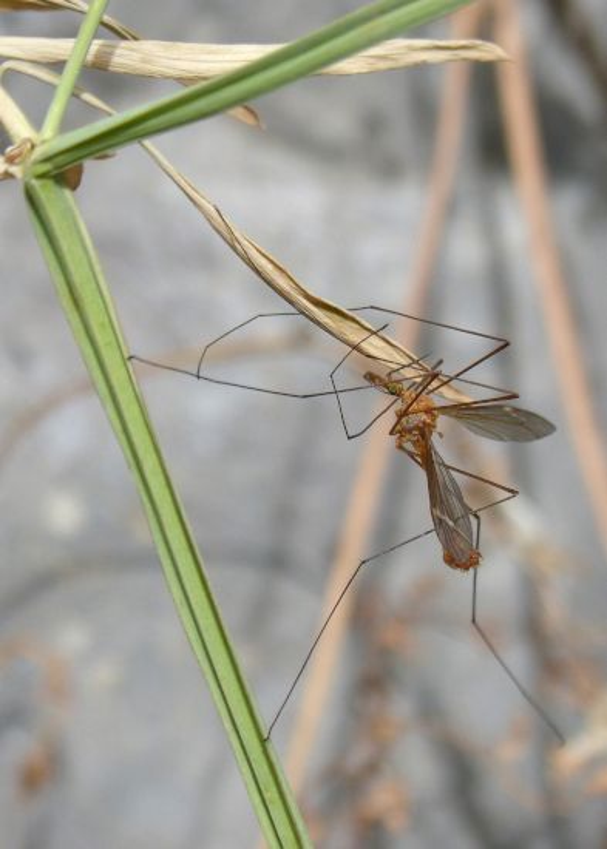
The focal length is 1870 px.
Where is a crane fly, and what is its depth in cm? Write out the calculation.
Pixel: (423, 454)
Edges: (352, 309), (562, 741)
Size in the image = √((562 − 352)² + (741 − 309)²) = 480 px
Physical size ≈ 5.0 cm
Depth = focal length × physical size / size in the image = 1870 × 5.0 / 480 = 19.5 cm
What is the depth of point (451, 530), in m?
0.19
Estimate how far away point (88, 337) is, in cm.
14.7
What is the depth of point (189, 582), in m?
0.15
